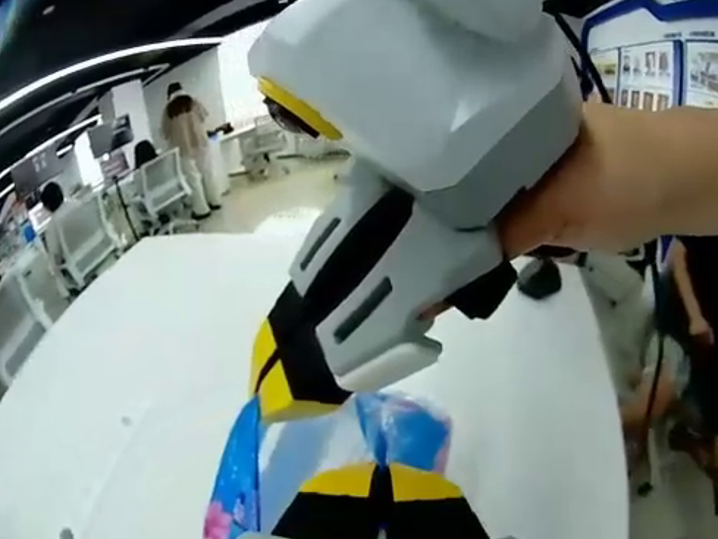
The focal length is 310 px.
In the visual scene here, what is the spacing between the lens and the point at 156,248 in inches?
29.62

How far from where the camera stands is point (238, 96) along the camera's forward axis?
13.625 feet

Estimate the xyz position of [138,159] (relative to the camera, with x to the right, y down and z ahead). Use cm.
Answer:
(-192.8, -105.4, 211.0)

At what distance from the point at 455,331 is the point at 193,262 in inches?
22.52

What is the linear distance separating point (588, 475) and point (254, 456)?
305 millimetres

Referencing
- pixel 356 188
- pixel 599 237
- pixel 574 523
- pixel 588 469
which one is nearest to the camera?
pixel 599 237

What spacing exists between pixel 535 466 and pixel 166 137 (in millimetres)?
3212

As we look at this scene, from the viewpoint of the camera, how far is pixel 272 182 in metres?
3.841

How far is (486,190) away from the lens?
0.064 metres

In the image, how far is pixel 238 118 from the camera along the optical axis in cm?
429.3

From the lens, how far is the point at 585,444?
0.219 m

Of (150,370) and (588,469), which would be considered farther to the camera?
(150,370)

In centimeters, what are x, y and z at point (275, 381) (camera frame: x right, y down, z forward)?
(-3.4, 4.4, 11.6)

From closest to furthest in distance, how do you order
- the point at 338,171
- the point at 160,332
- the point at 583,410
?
the point at 583,410, the point at 160,332, the point at 338,171

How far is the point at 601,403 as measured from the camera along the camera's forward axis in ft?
0.833

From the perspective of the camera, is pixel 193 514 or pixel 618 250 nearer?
pixel 618 250

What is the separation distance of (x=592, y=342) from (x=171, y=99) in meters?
3.267

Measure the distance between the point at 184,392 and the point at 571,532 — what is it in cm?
46.8

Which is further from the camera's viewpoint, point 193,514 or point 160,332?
point 160,332

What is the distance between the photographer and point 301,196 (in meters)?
3.213

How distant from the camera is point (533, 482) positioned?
7.97 inches

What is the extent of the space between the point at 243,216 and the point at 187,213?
709mm

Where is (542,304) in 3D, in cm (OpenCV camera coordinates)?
(27.3, 4.5, 40.4)
